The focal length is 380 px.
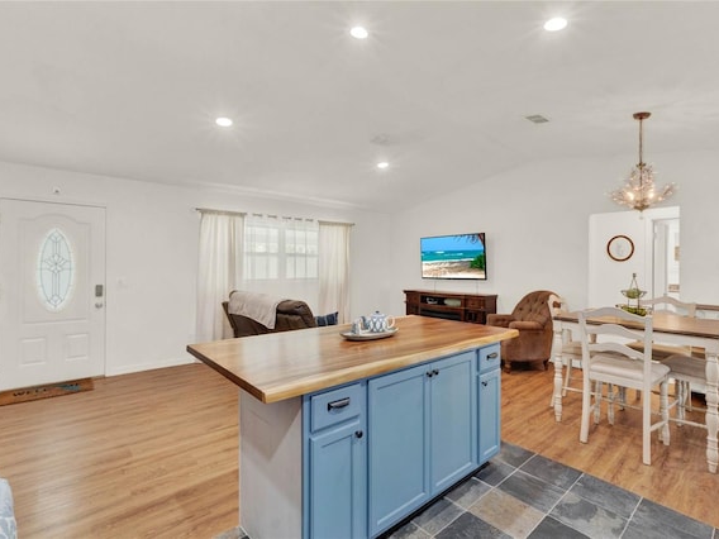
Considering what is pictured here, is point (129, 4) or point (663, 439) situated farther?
point (663, 439)

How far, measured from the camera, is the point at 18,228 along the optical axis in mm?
3920

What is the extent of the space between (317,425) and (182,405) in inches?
100

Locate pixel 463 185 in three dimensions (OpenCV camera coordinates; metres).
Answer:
(1.62, -1.31, 5.97)

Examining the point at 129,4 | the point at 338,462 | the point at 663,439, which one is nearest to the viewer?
the point at 338,462

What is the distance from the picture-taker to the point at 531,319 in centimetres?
489

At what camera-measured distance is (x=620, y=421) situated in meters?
3.12

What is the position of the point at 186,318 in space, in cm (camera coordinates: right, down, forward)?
(-223, 63, 495)

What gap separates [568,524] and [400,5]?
108 inches

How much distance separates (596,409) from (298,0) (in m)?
3.52

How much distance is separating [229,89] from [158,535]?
107 inches

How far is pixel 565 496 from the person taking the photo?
2124 millimetres

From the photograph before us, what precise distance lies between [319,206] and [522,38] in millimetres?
4330

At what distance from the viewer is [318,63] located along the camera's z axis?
8.25ft

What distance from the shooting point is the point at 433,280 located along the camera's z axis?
6.49 metres

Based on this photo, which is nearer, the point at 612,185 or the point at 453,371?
the point at 453,371

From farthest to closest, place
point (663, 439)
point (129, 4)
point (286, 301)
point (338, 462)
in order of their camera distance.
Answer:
point (286, 301) > point (663, 439) > point (129, 4) > point (338, 462)

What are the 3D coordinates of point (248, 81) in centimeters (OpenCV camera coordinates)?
(-77, -131, 268)

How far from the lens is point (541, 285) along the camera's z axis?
516 centimetres

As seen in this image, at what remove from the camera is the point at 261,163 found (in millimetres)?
4363

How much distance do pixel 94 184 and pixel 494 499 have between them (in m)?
4.86

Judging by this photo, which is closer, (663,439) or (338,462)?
(338,462)

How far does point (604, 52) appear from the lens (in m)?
2.28
